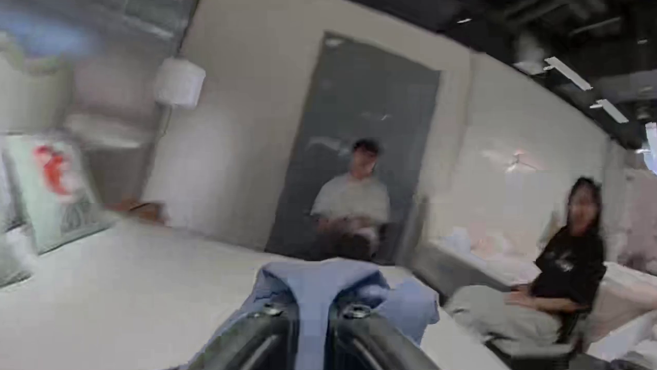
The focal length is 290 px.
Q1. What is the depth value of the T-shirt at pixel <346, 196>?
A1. 196.8 cm

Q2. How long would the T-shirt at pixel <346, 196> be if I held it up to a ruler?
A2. 50.0 cm

